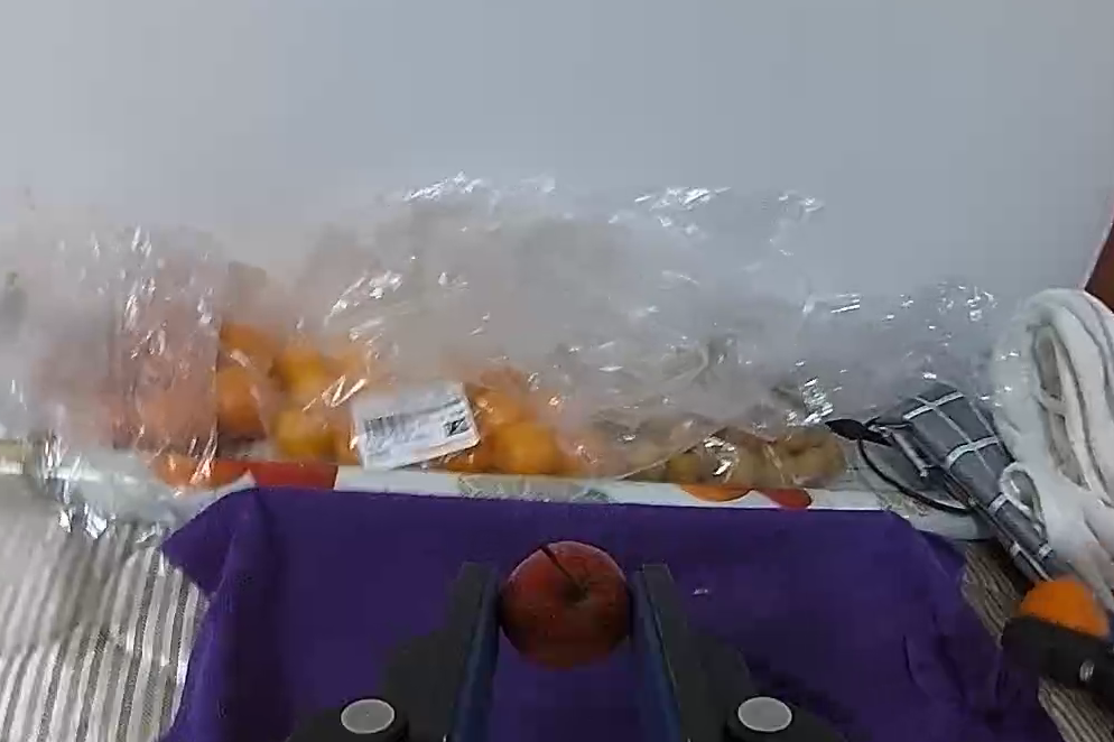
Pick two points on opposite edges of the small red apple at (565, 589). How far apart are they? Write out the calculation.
Real size ≈ 2.3 cm
Edge pixels: (565, 540), (565, 669)
Size in the image = 669 − 540 = 129 px
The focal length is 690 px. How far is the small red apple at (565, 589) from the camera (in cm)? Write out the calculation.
Depth = focal length × real size ÷ size in the image = 690 × 2.3 ÷ 129 = 12.3 cm
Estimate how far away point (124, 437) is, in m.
0.251
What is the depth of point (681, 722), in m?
0.075
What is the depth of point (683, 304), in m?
0.377
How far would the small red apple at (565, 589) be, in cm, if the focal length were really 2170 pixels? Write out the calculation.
Depth = focal length × real size ÷ size in the image = 2170 × 2.3 ÷ 129 = 38.7 cm
